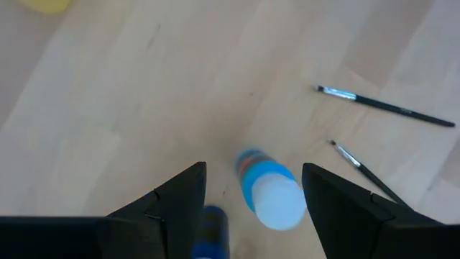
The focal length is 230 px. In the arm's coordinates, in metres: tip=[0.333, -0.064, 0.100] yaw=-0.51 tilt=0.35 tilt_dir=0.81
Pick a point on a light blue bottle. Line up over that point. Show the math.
Light blue bottle: at (269, 194)
Spot straight below the gripper: (232, 151)
Offset right in the picture ~ 0.010 m
Offset up in the picture ~ -0.014 m
Picture right, in the arm's axes = (cos(yaw), sin(yaw)) = (cos(-0.51), sin(-0.51)) = (0.873, -0.488)
Picture up, in the arm's axes = (-sin(yaw), cos(yaw)) = (0.488, 0.873)
Move = offset right * picture right + offset up * picture up = 0.010 * (0.873, -0.488) + (-0.014) * (0.488, 0.873) = (0.002, -0.017) m
New position = tip + move = (0.333, -0.064) + (0.002, -0.017) = (0.335, -0.081) m
Length of the move = sqrt(0.002**2 + (-0.017)**2) = 0.017 m
Lined up to begin with (within 0.02 m)? 0.017 < 0.02, so yes
